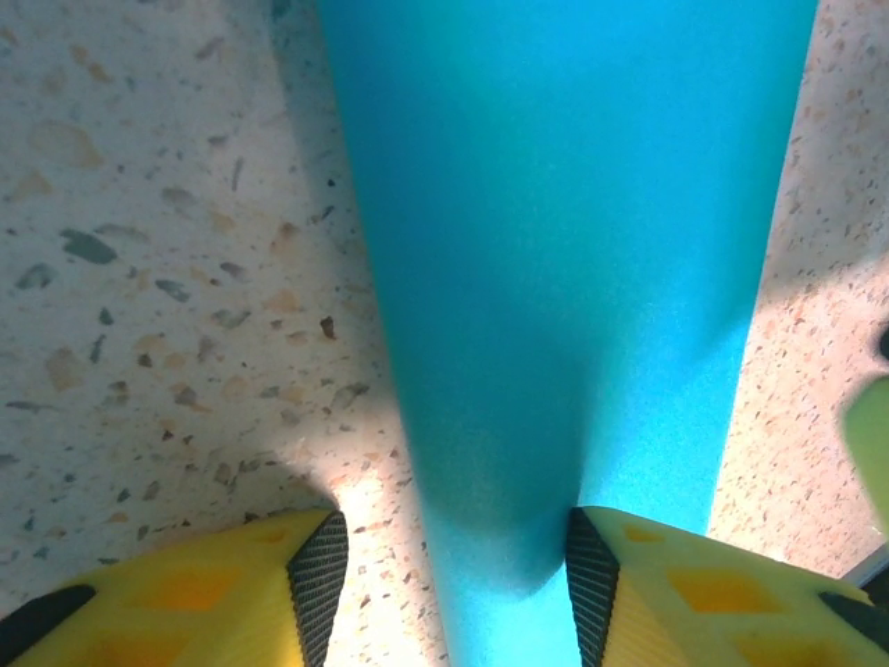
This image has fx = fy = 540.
Q: How far left or right of the fingertips is the teal sheet at <618, 125>? Answer in inches.
A: 0.9 inches to the right
Q: For the gripper to line up with the teal sheet at <618, 125>, what vertical move in the gripper's own frame is needed? Answer in inches.
A: 2.5 inches up
Q: Along the gripper's pointing direction, how far is the fingertip plane from the teal sheet at <618, 125>? Answer in inches.
A: 0.6 inches
